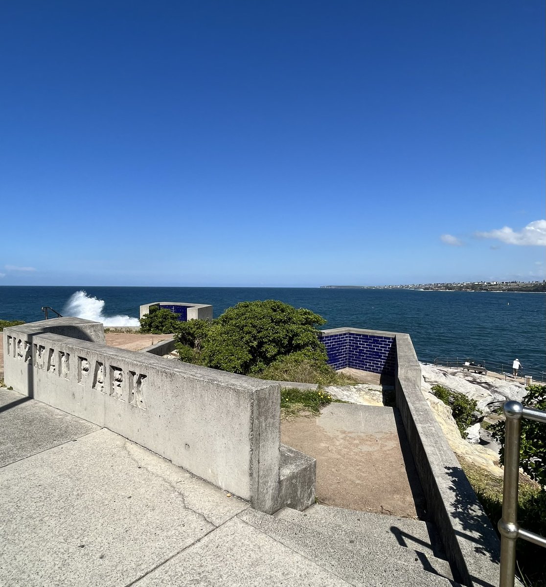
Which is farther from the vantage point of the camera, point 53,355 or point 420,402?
point 420,402

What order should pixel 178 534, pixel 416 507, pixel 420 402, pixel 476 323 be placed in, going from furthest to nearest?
pixel 476 323
pixel 420 402
pixel 416 507
pixel 178 534

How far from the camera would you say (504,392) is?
16516mm

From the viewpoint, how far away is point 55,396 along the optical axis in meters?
4.94

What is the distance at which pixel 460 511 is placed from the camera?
3.30 meters

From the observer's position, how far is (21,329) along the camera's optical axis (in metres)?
5.56

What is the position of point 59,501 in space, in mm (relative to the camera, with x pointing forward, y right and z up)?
(2926, -1600, -1556)

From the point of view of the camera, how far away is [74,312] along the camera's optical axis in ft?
177

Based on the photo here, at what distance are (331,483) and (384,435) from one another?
207cm

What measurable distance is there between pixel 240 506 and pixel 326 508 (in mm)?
1245

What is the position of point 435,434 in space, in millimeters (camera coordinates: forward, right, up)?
(5168, 2153, -1868)

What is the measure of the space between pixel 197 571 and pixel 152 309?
1634cm

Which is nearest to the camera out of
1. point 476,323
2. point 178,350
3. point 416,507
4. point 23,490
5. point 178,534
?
point 178,534

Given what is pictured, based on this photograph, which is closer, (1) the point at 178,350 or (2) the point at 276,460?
(2) the point at 276,460

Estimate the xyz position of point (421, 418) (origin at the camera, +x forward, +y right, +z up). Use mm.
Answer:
(5781, 2206, -1851)

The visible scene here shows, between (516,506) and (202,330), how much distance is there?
1171cm

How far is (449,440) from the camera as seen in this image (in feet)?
21.6

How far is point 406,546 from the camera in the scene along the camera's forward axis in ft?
10.7

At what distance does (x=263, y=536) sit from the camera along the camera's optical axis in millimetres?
2602

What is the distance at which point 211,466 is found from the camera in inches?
126

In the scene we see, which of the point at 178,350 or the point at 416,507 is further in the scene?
the point at 178,350

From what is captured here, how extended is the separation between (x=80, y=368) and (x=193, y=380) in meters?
2.04

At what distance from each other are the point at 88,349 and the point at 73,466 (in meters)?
1.32
